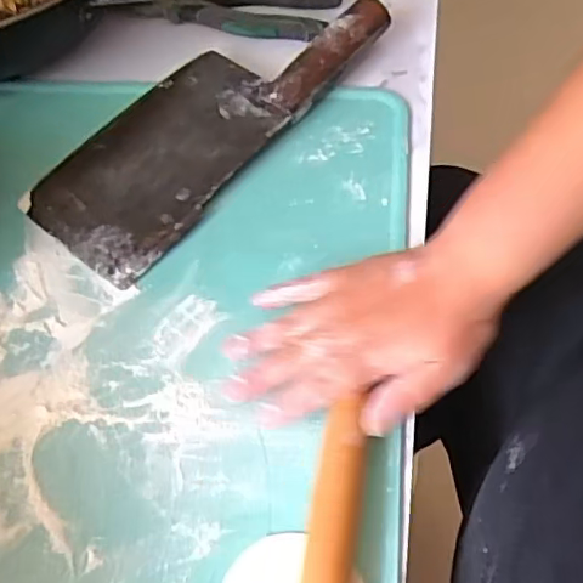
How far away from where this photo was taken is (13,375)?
1.370ft

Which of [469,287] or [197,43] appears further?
[197,43]

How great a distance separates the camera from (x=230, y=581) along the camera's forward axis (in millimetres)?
345

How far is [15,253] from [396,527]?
12.00 inches

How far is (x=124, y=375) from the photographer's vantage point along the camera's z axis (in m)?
0.414

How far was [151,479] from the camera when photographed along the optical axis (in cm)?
37.7

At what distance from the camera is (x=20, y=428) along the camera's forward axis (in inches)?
15.66

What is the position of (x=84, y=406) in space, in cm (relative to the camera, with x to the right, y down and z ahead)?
(-12.0, 6.7, 40.4)

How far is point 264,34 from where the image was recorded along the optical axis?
57.4cm

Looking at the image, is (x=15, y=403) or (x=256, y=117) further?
(x=256, y=117)

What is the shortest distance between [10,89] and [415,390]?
404 millimetres

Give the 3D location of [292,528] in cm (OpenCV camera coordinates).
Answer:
(0.0, 12.4, 35.6)

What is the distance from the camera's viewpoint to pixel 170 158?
0.497 m

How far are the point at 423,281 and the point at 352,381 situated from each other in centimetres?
6.7

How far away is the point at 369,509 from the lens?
13.94 inches

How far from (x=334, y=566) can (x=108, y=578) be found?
0.116m

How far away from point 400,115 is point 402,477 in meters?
0.275

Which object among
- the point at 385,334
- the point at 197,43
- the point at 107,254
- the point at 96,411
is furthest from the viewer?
the point at 197,43

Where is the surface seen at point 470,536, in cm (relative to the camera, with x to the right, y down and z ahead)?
(9.3, 12.7, 35.1)

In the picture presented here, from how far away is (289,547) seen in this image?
35.1 centimetres

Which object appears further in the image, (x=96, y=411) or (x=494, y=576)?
(x=96, y=411)

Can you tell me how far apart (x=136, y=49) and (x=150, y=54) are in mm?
11

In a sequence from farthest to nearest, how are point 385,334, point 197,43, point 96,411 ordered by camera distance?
point 197,43
point 96,411
point 385,334
